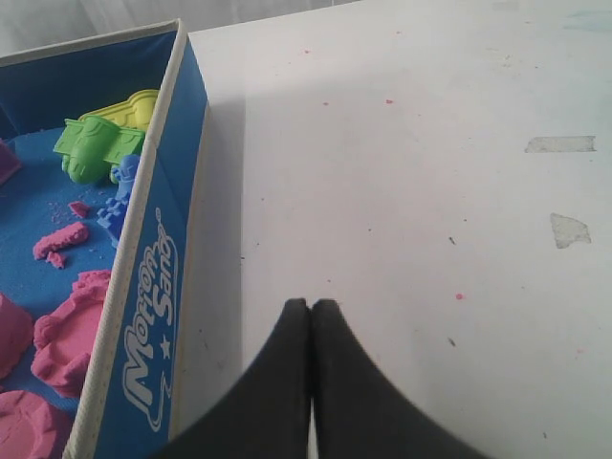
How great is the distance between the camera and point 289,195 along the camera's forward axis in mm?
375

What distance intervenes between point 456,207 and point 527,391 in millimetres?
137

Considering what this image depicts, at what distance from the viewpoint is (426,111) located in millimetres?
438

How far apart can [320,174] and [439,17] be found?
13.14 inches

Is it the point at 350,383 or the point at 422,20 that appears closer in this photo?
the point at 350,383

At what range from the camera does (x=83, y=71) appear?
1.473ft

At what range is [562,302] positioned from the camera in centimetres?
27.3

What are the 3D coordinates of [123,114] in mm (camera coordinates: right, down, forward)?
(-166, -86, 434)

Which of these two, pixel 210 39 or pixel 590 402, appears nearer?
pixel 590 402

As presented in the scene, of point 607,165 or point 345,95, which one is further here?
point 345,95

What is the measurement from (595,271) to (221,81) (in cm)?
41.8

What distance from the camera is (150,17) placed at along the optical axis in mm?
753

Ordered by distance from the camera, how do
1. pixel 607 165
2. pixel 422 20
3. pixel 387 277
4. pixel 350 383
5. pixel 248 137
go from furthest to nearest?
pixel 422 20 → pixel 248 137 → pixel 607 165 → pixel 387 277 → pixel 350 383

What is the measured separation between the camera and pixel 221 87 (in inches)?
20.96

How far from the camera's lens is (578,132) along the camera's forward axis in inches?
15.18

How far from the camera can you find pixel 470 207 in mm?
339

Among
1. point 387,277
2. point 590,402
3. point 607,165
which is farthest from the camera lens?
point 607,165

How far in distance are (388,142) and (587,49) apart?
0.251 m

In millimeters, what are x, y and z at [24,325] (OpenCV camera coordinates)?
(-188, 79, 318)

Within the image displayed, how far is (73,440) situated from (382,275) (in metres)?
0.189

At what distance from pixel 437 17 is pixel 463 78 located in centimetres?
16.5

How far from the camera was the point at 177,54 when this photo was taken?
381 millimetres

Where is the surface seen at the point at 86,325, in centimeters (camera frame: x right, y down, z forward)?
(-14.2, 7.6, 30.9)
